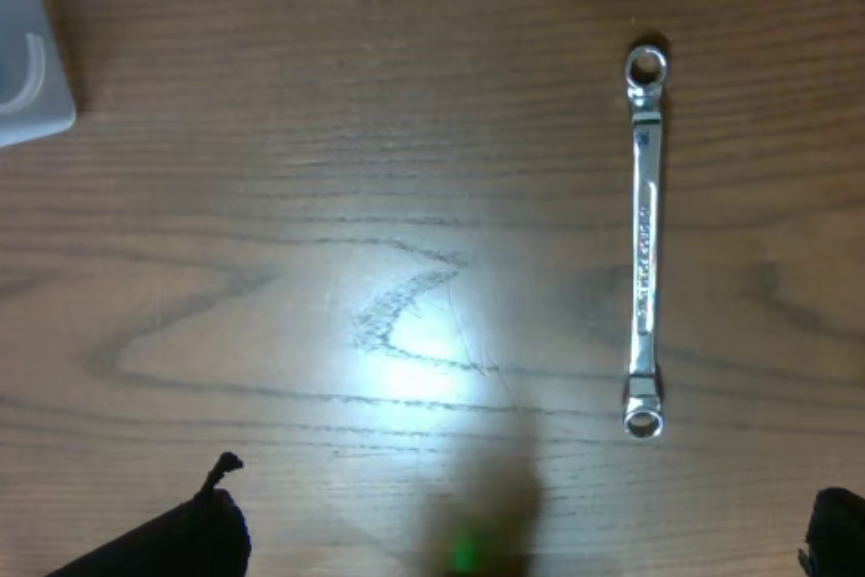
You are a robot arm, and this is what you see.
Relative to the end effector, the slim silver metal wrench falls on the right.
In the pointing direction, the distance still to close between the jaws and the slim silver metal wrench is 0.160 m.
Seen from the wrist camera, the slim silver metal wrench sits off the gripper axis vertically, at 0.004 m up.
